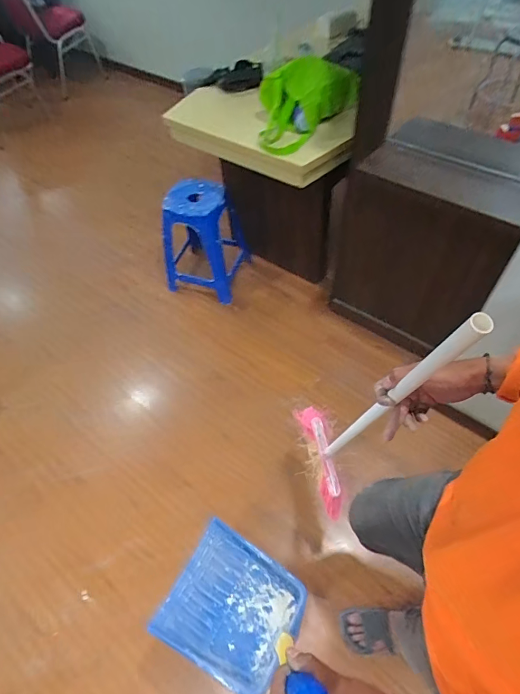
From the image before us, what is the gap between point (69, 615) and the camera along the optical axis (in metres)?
1.261

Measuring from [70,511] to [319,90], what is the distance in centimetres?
165.0

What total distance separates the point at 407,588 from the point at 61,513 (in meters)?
1.154

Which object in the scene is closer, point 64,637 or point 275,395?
point 64,637

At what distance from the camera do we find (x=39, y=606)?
4.181ft

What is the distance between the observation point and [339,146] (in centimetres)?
137.1

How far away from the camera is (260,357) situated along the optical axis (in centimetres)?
181.2

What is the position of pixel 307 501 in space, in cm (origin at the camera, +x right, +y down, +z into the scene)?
(16.5, 53.8, 142.3)

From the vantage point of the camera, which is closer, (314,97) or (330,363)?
(314,97)

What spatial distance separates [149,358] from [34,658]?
1.073 m

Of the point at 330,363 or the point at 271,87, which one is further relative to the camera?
the point at 330,363

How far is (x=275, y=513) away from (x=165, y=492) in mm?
406

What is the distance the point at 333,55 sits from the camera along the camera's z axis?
1633mm

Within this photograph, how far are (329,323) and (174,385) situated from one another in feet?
2.506

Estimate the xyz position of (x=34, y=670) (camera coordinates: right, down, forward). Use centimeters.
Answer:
(-66.3, 94.8, 119.8)

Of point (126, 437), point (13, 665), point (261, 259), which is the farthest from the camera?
point (261, 259)

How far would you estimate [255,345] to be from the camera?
72.85 inches

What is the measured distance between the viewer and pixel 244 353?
1.821m

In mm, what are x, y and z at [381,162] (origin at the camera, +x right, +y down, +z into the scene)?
(336, -507, 1131)

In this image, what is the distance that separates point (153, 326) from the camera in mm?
1891

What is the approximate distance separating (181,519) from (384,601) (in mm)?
696

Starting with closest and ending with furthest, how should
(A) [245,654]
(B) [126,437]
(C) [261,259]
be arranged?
(A) [245,654] → (B) [126,437] → (C) [261,259]

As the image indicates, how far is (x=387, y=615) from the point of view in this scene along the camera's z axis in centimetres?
119.1
